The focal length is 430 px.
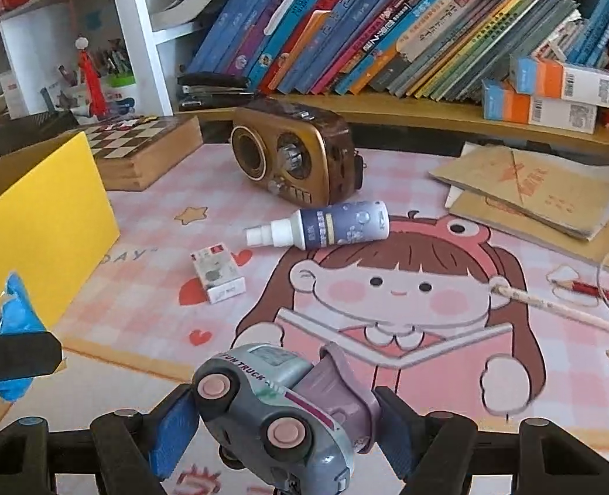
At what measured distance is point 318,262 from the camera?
13.90 inches

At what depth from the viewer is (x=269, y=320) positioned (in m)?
0.30

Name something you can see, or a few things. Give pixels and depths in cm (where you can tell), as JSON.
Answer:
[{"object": "blue wrapper", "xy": [17, 323]}, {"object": "brown retro radio", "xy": [298, 153], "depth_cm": 38.4}, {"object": "small white box", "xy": [219, 270], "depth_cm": 33.3}, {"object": "yellow box", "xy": [6, 229], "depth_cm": 26.8}, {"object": "spray bottle", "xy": [328, 226], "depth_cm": 34.9}, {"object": "chessboard box", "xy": [140, 147], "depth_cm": 50.6}]

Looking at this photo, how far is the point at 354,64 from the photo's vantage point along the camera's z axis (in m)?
0.57

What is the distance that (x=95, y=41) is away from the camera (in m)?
0.88

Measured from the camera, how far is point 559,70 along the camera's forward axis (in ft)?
1.36

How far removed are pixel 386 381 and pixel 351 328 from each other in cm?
5.0

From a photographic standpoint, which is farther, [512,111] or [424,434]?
[512,111]

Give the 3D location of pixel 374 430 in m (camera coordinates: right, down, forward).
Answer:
(0.020, 0.051, 0.115)

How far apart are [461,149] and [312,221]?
11.11 inches

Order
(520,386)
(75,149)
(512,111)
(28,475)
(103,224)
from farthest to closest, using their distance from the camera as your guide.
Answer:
(512,111) → (103,224) → (75,149) → (520,386) → (28,475)

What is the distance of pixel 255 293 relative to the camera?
331 millimetres

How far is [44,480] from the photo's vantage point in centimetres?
5.6

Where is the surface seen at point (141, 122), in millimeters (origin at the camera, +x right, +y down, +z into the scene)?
(-235, -187, 592)

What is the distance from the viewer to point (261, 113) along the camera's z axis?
410 mm

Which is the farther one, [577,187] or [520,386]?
[577,187]

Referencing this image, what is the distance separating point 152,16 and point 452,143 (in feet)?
1.50

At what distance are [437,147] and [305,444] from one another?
0.50 meters
